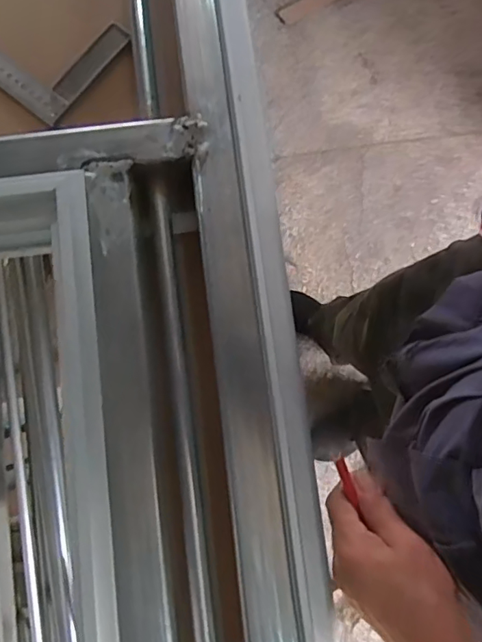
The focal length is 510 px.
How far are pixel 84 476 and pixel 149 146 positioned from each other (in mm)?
270

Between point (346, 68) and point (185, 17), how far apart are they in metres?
1.211

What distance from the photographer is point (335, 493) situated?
440mm

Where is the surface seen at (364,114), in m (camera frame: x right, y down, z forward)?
(0.360, -0.606, 1.474)

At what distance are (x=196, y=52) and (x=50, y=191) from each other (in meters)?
0.180

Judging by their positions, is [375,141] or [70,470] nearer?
[70,470]

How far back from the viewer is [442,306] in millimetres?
524

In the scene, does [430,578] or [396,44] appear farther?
[396,44]

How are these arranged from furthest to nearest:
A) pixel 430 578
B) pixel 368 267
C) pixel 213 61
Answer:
1. pixel 368 267
2. pixel 213 61
3. pixel 430 578

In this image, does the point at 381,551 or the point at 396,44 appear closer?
the point at 381,551

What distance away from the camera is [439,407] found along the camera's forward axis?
16.64 inches

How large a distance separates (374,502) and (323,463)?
0.943m

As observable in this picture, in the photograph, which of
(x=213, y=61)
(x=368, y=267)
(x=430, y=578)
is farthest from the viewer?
(x=368, y=267)

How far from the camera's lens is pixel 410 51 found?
150.8cm

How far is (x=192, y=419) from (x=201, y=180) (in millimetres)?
208

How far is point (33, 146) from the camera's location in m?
0.412

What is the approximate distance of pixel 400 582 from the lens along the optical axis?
37.8 cm

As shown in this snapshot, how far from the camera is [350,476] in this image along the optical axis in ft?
1.461

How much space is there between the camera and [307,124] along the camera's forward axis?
1.458 meters

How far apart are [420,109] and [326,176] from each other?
350 mm

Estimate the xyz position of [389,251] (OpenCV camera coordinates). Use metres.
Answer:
(0.414, -0.199, 1.440)

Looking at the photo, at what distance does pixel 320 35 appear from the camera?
1.504m

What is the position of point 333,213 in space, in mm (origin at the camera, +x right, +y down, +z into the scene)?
(260, -309, 1446)
